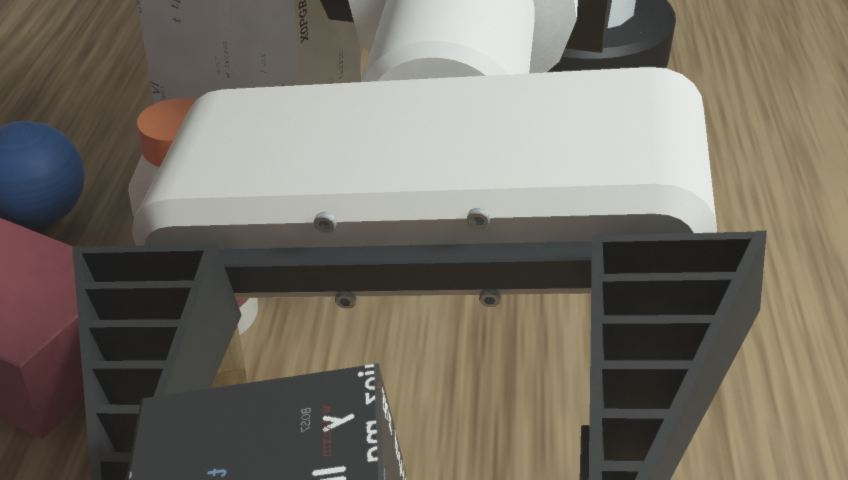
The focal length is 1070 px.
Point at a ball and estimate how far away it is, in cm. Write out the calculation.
Pixel: (38, 174)
Edges: (42, 123), (42, 226)
Size in pixels = 226 − 123 = 103 px
True size ≈ 4.8 cm
Depth = focal length × true size / size in pixels = 1070 × 4.8 / 103 = 49.9 cm
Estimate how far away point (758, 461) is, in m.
0.413
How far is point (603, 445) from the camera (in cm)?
19.5
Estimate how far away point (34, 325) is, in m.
0.406
